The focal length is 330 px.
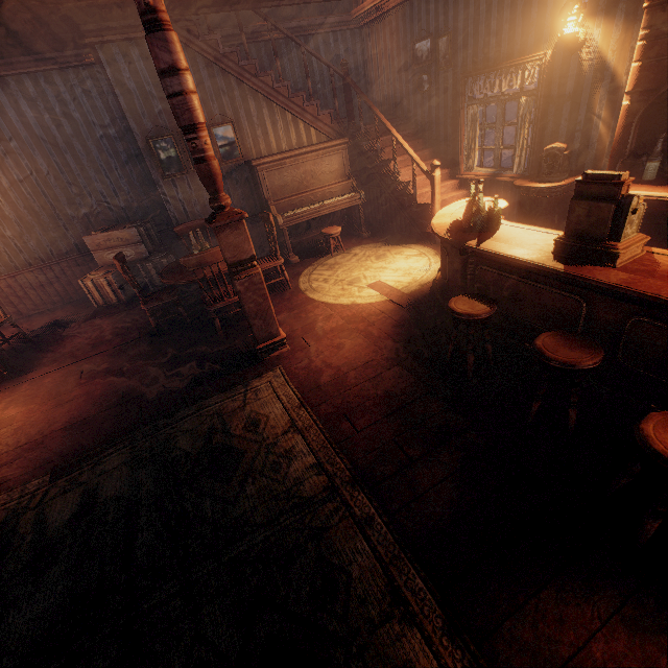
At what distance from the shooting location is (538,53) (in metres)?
4.62

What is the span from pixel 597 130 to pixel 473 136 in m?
2.06

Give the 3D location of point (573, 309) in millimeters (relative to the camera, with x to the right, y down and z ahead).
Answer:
(1927, -197, 2688)

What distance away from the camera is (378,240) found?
6809 mm

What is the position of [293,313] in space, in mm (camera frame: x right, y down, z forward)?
(-586, -297, 4867)

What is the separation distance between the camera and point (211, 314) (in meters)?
4.80

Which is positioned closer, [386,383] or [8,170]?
[386,383]

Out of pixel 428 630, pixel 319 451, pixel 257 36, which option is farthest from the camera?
pixel 257 36

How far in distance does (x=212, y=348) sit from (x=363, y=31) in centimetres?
787

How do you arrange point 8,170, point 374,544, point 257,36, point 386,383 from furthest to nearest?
point 257,36
point 8,170
point 386,383
point 374,544

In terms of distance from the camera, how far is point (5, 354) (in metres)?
5.31

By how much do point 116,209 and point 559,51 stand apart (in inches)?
313

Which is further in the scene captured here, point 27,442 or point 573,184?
point 573,184

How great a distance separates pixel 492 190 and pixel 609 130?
1.92 meters

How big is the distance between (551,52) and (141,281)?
7805mm

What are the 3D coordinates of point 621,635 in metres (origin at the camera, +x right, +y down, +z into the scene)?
(1.37, 1.44, 1.59)

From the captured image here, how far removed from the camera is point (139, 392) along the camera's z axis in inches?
155

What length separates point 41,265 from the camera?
21.9 ft

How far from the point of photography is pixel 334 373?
3.59 meters

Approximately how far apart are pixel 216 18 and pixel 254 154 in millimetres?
2606

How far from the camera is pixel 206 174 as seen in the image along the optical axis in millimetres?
3020

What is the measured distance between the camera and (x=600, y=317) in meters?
2.54

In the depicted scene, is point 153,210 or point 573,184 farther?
point 153,210
